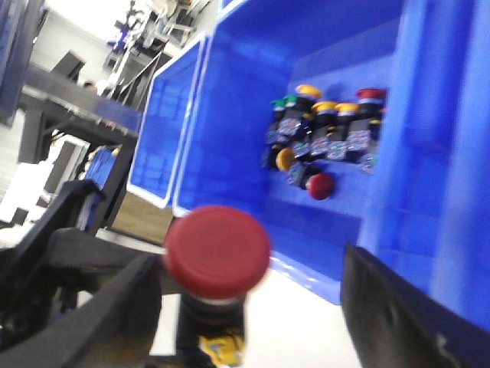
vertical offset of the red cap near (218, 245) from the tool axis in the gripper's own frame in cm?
Up by 0.2 centimetres.
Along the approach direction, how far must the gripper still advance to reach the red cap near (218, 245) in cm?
Around 1.6 centimetres.
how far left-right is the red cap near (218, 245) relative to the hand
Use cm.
Left by 1.1 centimetres.
